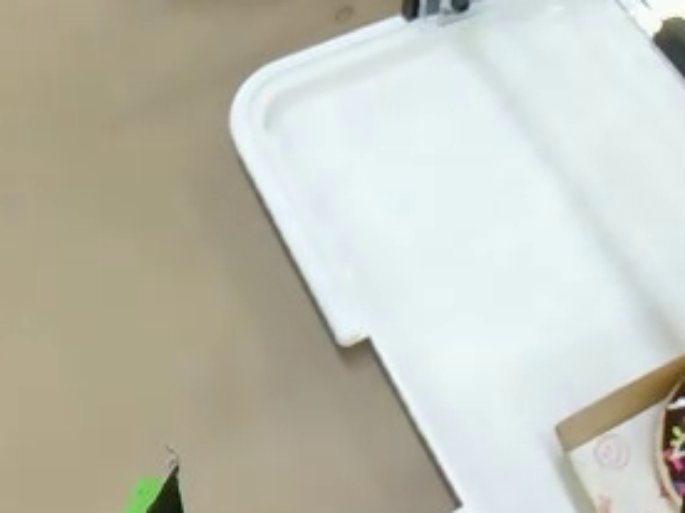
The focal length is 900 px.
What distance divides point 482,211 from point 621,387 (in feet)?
0.434

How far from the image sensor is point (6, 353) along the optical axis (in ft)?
1.559

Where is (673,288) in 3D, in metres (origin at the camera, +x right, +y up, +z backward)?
(0.182, -0.018, -0.472)

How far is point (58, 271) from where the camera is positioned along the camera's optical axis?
497 mm

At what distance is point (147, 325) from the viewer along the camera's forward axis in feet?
1.572

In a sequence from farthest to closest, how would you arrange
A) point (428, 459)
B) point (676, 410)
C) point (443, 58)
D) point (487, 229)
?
point (443, 58)
point (487, 229)
point (428, 459)
point (676, 410)

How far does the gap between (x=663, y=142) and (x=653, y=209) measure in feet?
0.163

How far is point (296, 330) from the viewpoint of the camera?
0.475m

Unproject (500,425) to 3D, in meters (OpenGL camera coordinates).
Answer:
(0.078, -0.085, -0.440)

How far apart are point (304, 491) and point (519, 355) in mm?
131

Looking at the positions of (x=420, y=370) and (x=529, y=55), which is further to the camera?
(x=529, y=55)

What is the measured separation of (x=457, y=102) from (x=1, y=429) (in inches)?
12.70

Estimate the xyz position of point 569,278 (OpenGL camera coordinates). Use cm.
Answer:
(12.3, -1.2, -47.7)

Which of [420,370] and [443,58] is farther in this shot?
[443,58]

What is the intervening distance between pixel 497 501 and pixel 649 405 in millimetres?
90

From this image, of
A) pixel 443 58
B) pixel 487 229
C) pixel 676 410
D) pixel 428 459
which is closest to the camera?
pixel 676 410

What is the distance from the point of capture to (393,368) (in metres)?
0.443

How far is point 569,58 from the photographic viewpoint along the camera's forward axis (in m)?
0.548

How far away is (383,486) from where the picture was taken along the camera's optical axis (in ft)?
1.427

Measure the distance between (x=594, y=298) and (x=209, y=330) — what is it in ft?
0.680

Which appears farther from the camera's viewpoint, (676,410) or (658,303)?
(658,303)

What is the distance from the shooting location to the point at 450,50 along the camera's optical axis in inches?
21.60

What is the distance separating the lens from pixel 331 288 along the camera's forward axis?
45.8 cm
